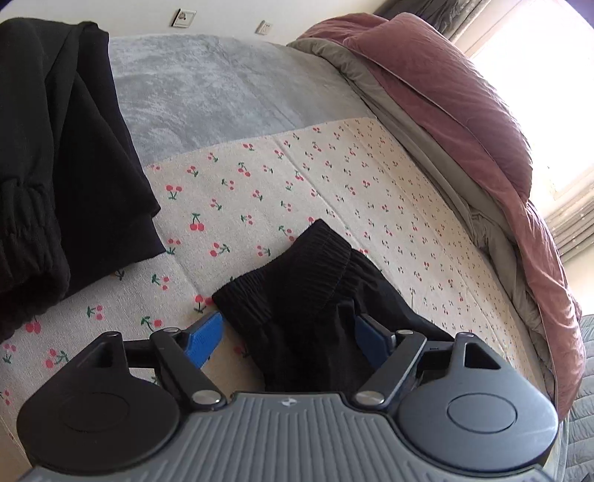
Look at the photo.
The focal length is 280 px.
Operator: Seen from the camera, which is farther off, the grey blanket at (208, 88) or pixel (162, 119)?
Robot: the grey blanket at (208, 88)
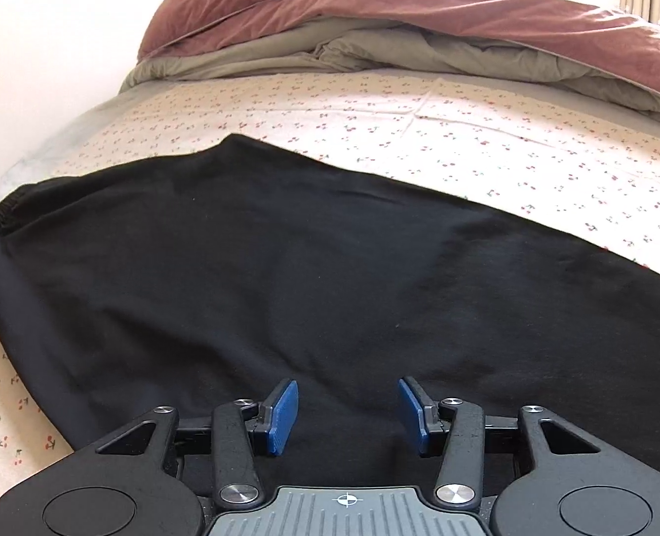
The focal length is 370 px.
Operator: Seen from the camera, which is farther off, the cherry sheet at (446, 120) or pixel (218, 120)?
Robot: pixel (218, 120)
